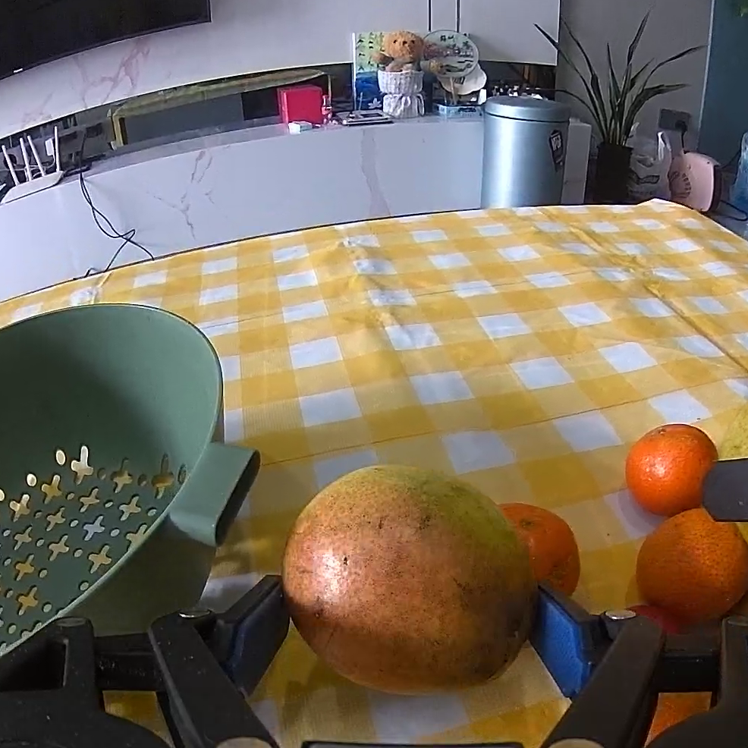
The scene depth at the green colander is 24.3 centimeters.
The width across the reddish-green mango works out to 6.2 centimeters.
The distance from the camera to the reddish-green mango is 12.1 centimeters.
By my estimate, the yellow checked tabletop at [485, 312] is 38.0 centimeters from the camera.
